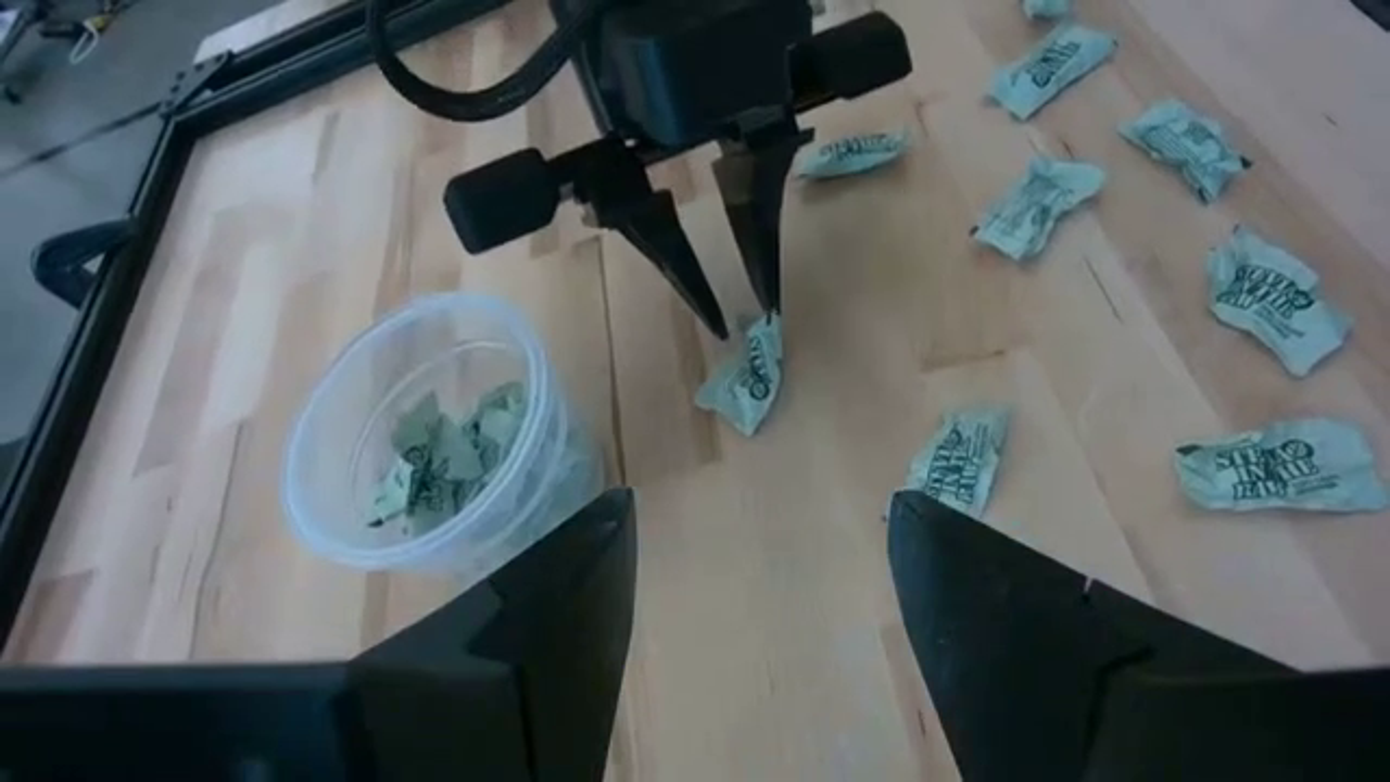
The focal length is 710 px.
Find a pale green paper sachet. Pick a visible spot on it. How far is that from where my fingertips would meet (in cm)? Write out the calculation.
Where the fingertips would meet: pixel (766, 520), depth ~ 11.0 cm
Pale green paper sachet: pixel (1021, 218), depth ~ 29.9 cm
Forward = object depth - fingertip depth = 29.9 - 11.0 = 18.9 cm
Right of the fingertips ~ 12.7 cm
Down from the fingertips ~ -9.6 cm
Total distance = sqrt(forward**2 + right**2 + down**2) = sqrt(18.9**2 + 12.7**2 + (-9.6)**2) = 24.7 cm
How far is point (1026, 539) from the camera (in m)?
0.242
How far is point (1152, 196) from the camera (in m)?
0.291
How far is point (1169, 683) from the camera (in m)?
0.053
